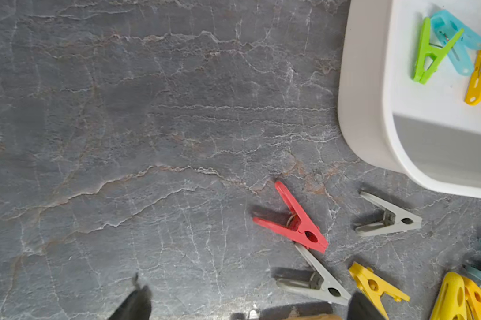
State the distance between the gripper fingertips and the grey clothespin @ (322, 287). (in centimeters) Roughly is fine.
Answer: About 13 cm.
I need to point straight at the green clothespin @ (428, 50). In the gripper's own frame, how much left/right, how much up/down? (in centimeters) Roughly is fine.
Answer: Go 14 cm to the right and 4 cm up.
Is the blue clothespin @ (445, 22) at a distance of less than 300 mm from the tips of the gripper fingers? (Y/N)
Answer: Y
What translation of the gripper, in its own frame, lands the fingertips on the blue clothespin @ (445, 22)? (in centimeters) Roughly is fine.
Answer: In the end effector's own frame, reaching the blue clothespin @ (445, 22) takes a move of 16 cm to the right, 6 cm up and 18 cm forward.
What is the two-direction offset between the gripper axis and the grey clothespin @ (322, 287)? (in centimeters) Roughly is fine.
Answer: In the gripper's own frame, pointing the fingers straight at the grey clothespin @ (322, 287) calls for a shift of 5 cm to the right and 9 cm down.
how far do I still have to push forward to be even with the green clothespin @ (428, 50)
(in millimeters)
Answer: That'd be 171 mm.
